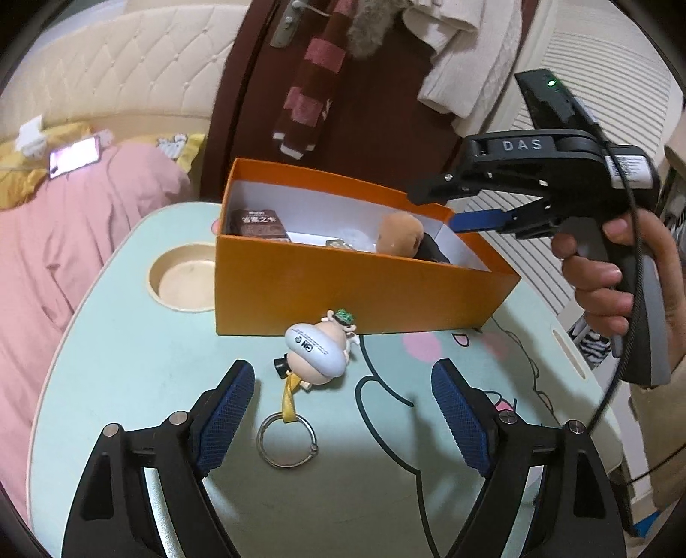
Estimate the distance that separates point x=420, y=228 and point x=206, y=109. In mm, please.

644 millimeters

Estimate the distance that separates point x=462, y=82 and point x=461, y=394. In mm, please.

772 millimeters

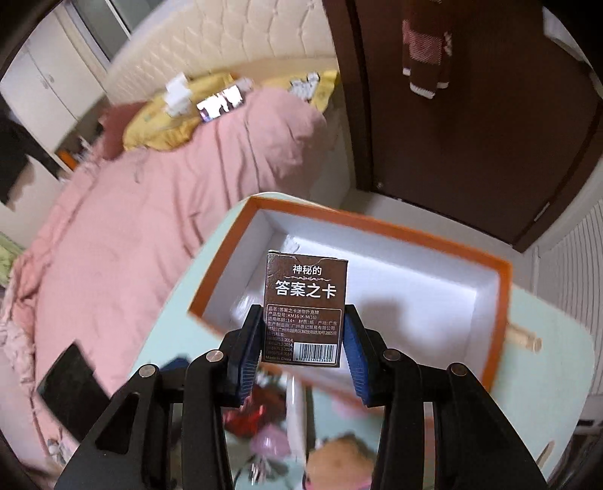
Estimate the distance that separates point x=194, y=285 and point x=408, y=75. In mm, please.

593 millimeters

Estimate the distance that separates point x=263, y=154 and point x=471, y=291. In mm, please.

452 millimeters

